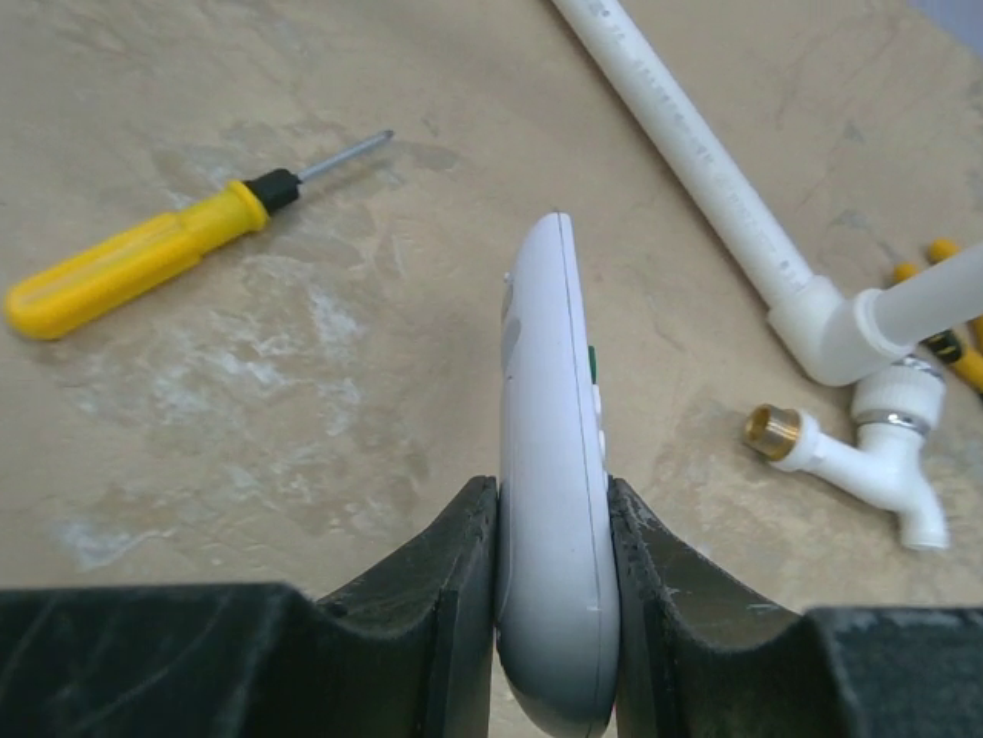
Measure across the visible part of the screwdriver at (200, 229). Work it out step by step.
Actual span ≈ 14.5 cm
Edges: (11, 324), (391, 134)
Span in the image = √((391 - 11)² + (324 - 134)²) = 425 px
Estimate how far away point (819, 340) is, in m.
0.30
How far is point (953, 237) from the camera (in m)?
0.42
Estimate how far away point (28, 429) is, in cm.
19.8
